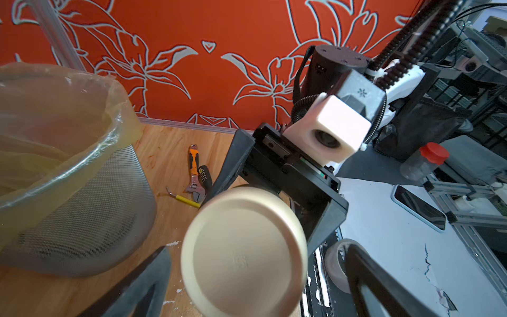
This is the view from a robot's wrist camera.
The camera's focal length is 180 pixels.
> Looking down from my wrist, is the screwdriver at (178, 197) off to my left? Yes or no?
Yes
> Sideways move to line up with the lid at (245, 256), please.
Left 0.006 m
> Along the gripper's forward direction, how far do the fingertips have left to the screwdriver at (178, 197)?
0.318 m
> the depth at the lid at (245, 256)?
0.100 m
